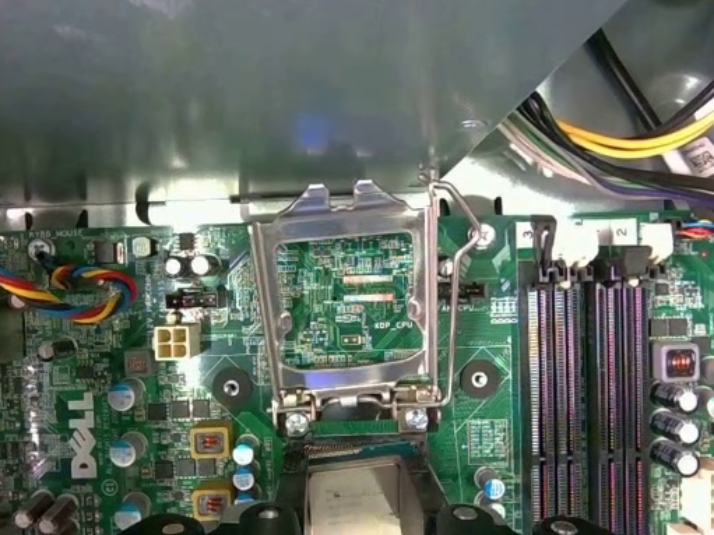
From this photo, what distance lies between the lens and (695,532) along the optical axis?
0.16 metres

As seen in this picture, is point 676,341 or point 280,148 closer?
point 280,148

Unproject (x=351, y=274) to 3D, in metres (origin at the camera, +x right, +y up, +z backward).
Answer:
(-0.002, -0.002, -0.168)

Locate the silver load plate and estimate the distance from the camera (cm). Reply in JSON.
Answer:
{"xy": [267, 305], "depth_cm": 14.6}

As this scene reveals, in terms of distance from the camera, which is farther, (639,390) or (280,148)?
(639,390)

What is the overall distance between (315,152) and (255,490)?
0.10 m

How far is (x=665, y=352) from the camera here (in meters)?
0.16

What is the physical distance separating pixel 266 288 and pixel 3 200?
0.09m

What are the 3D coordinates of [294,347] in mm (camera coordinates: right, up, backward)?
(-19, -24, -167)

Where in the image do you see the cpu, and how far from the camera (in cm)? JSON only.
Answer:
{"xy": [361, 520], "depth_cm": 15.8}

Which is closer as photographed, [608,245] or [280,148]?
[280,148]

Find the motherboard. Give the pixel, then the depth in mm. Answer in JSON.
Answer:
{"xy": [486, 443], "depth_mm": 169}

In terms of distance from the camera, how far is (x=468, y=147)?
0.389 feet

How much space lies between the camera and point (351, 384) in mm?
160

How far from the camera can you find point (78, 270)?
0.458ft

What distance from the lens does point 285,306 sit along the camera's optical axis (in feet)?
0.55

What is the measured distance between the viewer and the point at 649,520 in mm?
165

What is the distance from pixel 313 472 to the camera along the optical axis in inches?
6.15

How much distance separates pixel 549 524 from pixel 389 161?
84 millimetres

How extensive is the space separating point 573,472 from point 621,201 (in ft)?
0.28
